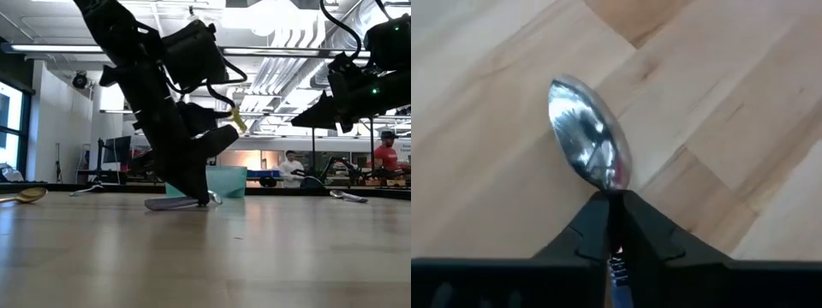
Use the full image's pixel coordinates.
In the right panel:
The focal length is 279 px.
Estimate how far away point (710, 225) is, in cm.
9.9
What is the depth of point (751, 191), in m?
0.102
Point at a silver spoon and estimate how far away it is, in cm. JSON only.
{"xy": [589, 146], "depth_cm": 9.5}
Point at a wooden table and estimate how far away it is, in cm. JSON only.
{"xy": [443, 102], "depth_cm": 10.1}
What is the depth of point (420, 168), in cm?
9.6
